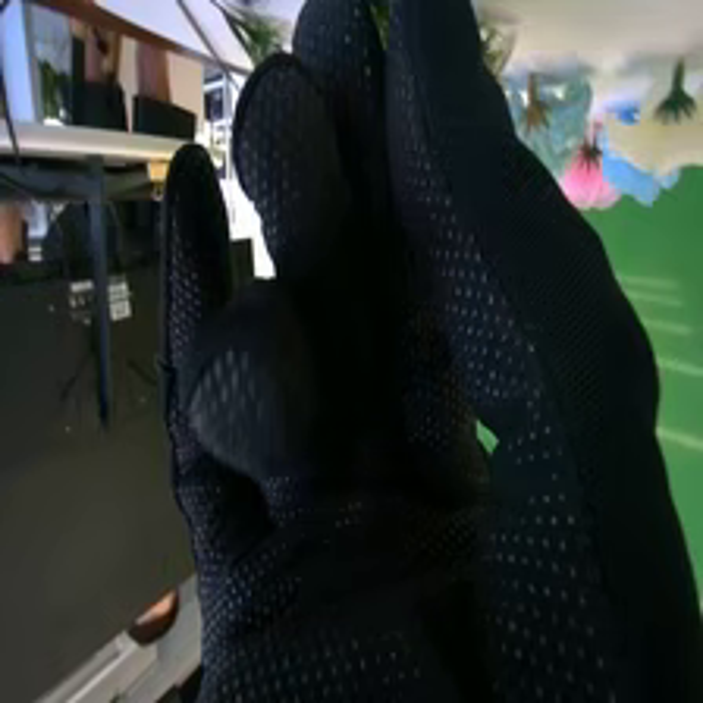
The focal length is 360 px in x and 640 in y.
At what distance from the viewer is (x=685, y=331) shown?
2.146ft

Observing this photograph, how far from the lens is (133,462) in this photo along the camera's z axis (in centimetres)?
62.1

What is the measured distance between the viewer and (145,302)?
623 millimetres

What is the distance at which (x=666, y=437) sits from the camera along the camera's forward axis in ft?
2.208

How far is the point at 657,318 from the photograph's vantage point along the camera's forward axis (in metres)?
0.674

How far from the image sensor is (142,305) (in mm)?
619

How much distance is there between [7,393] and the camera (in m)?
0.487
